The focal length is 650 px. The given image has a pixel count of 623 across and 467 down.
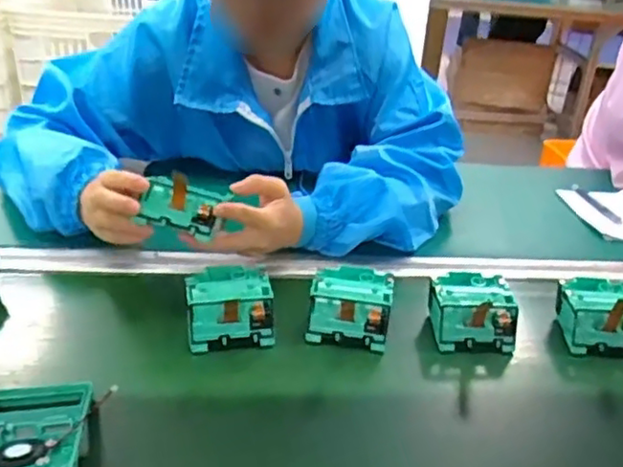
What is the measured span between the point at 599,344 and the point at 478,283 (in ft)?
0.407

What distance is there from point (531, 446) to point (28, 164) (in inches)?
22.99

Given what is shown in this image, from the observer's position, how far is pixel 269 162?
0.864 m

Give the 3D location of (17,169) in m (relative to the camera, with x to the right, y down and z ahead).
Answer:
(-0.316, -0.069, 0.722)

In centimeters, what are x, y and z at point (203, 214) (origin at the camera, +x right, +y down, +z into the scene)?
(-9.6, -1.7, 59.1)

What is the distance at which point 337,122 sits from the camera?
0.842 meters

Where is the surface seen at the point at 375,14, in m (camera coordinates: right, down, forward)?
(0.079, -0.270, 0.803)

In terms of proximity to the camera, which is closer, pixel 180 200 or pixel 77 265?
pixel 180 200

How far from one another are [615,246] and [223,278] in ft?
1.649

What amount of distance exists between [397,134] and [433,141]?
0.044 metres

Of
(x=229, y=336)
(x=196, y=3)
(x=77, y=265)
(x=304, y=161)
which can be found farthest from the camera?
(x=304, y=161)

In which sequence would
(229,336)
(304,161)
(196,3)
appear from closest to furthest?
(229,336) → (196,3) → (304,161)

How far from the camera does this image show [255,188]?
2.119 feet

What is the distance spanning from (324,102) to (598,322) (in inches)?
15.54

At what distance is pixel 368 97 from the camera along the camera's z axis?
2.632 feet

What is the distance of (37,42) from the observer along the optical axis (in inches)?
57.55

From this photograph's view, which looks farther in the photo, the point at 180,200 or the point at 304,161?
the point at 304,161

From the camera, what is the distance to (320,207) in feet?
2.306

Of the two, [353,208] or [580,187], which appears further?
[580,187]

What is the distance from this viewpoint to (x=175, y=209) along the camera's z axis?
0.594m

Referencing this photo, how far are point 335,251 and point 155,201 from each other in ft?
0.670

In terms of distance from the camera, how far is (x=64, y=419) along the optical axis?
471 mm

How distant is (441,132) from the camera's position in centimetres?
79.6
